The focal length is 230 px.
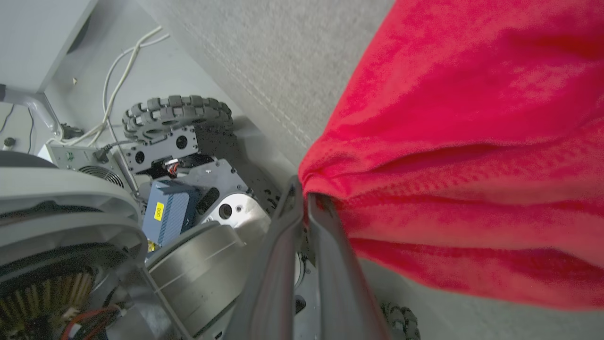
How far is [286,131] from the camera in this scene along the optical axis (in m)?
0.161
